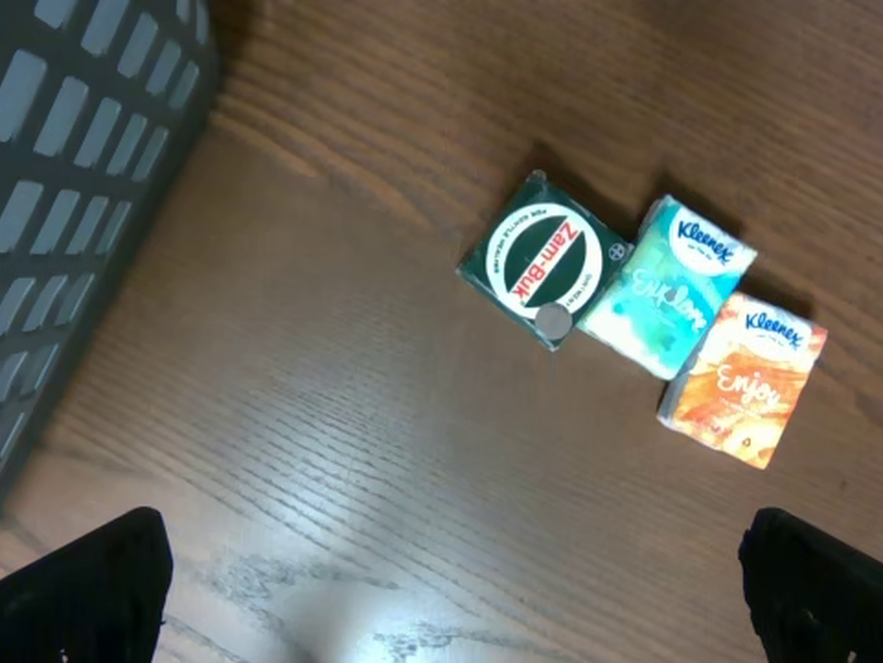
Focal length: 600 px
1. Does the teal tissue pack at (652, 315) have a width larger than 0.078 m?
(A) No (B) Yes
A
2. How far off is the teal tissue pack at (652, 315) from whoever took this picture?
(A) 0.561 m (B) 0.280 m
B
3. Can u tell how long the teal tissue pack at (652, 315) is
(A) 0.216 m (B) 0.125 m (C) 0.073 m (D) 0.042 m
C
